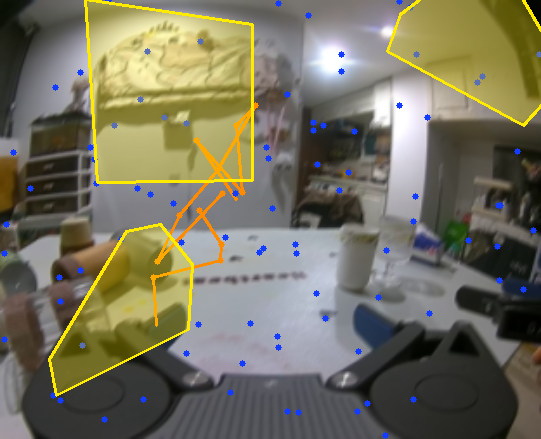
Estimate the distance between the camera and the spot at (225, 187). 128.3 centimetres
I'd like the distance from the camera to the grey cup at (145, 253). 35.7 centimetres
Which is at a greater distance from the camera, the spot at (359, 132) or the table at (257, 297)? the spot at (359, 132)
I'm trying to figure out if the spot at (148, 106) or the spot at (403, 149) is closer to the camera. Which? the spot at (148, 106)
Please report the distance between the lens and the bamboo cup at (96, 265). 28.9 centimetres
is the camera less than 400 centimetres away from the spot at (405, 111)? yes
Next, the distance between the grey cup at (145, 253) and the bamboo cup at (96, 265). 8.4 centimetres
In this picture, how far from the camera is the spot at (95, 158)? 101.6 centimetres
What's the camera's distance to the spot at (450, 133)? 151.5 centimetres
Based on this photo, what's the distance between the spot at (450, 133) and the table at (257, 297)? 213.8 centimetres
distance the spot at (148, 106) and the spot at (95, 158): 38.3 centimetres
